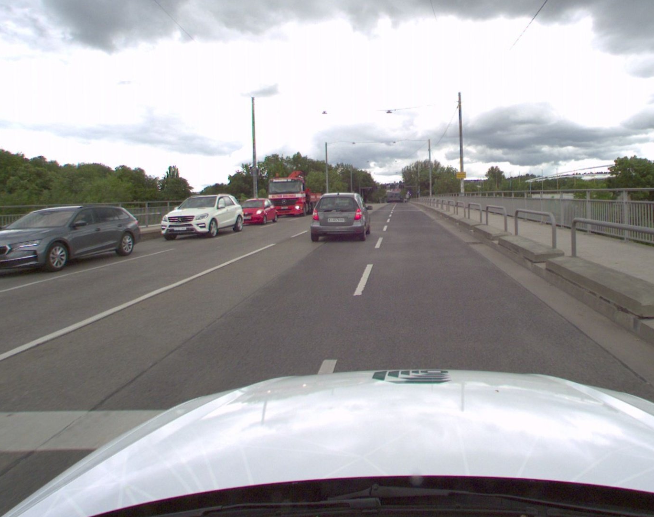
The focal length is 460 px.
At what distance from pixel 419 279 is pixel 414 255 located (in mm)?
3137

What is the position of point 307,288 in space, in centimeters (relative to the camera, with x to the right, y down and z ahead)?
(-26, 47, 795)

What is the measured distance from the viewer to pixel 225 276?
9.35 metres

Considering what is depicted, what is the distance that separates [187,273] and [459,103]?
37.6m

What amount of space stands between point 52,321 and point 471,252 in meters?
8.79

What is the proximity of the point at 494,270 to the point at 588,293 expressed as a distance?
9.86 feet

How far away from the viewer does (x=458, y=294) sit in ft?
23.2

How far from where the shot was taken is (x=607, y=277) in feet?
19.3

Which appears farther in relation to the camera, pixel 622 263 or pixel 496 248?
pixel 496 248

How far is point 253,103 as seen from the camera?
145 ft

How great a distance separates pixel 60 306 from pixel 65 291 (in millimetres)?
1460

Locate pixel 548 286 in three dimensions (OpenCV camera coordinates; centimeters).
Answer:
(363, 48, 721)

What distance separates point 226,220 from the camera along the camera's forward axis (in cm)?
2076

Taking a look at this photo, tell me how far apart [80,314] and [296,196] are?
28.4m

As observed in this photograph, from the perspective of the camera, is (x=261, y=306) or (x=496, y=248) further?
(x=496, y=248)

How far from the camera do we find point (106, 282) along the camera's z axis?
970cm

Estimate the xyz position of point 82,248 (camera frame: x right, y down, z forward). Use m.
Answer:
(-5.80, -0.34, 12.52)

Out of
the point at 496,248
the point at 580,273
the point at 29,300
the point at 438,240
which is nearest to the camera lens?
the point at 580,273

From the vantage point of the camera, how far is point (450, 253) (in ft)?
38.3

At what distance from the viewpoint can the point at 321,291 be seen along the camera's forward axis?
7733 millimetres

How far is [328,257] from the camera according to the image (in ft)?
38.2

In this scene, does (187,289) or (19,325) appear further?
(187,289)

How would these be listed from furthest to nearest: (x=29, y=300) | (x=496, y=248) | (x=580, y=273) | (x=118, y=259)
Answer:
(x=118, y=259)
(x=496, y=248)
(x=29, y=300)
(x=580, y=273)
